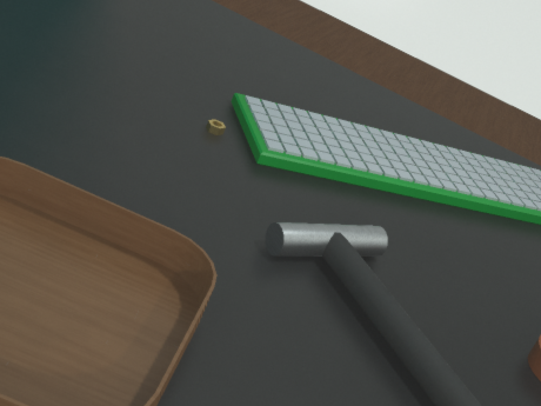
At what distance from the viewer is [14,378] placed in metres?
0.459

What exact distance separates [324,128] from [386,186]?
0.099 meters

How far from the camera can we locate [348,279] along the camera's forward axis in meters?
0.647

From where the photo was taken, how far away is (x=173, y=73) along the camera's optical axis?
904mm

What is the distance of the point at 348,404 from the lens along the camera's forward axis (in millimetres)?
544

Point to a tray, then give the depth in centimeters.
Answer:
(25,308), 50.7 centimeters

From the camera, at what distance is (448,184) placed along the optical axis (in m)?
0.885

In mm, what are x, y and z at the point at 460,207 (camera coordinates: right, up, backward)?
(208, -5, -885)

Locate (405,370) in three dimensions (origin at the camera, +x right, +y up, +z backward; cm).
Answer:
(9.8, -12.2, -59.8)

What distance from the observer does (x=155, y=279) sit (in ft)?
1.894

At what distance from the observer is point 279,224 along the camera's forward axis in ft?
2.150

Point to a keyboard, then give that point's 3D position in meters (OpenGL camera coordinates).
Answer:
(401, 165), at (0.142, 0.041, -0.880)

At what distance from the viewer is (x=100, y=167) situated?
2.235ft

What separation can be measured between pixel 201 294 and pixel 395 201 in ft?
1.069
